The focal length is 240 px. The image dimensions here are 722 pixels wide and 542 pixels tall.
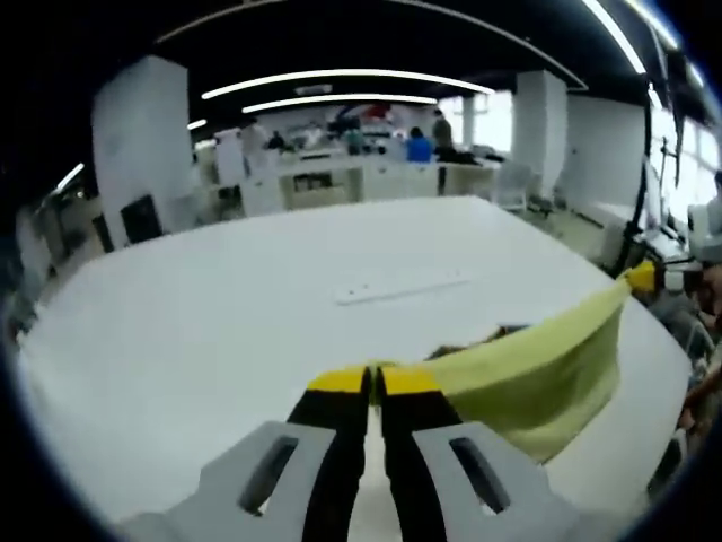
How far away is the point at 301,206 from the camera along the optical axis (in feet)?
12.31

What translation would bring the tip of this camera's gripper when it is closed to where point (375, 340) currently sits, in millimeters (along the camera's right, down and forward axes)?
(10, 63, 226)

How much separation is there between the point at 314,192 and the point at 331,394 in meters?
4.72

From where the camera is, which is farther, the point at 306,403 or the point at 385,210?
the point at 385,210

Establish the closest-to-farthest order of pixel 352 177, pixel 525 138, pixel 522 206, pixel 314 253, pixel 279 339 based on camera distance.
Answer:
1. pixel 279 339
2. pixel 314 253
3. pixel 522 206
4. pixel 352 177
5. pixel 525 138

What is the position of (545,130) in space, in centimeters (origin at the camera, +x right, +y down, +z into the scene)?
(297.9, -229.0, 276.5)

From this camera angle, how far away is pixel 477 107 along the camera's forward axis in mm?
4457

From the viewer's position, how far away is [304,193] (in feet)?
14.59

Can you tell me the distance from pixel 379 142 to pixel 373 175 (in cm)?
366.8

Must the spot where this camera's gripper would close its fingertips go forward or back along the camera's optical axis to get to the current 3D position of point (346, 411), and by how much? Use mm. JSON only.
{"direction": "back", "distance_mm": 49}

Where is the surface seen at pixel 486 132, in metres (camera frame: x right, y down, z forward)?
(2.700, -3.066, 4.460)

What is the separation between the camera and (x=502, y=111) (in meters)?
3.81

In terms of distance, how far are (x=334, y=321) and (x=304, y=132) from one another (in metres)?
6.16

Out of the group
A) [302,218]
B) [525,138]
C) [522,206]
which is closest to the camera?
[302,218]

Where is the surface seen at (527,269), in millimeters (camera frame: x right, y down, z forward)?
(389, 9, 502)

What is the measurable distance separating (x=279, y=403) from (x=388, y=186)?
2.25 meters

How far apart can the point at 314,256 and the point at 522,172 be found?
8.191ft

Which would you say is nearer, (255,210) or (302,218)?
(302,218)

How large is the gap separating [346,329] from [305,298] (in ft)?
0.38

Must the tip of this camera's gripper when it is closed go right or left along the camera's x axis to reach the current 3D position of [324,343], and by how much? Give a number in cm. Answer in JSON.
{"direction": "left", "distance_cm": 6.6}

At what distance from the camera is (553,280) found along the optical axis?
454 millimetres

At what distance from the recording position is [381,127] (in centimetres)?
550.9

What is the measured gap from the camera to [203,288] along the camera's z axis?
0.47 metres

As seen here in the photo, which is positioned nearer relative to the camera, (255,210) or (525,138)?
(255,210)

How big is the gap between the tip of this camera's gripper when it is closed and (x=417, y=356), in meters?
0.22

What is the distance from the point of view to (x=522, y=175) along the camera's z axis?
206.7cm

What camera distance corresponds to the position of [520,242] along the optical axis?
0.63 metres
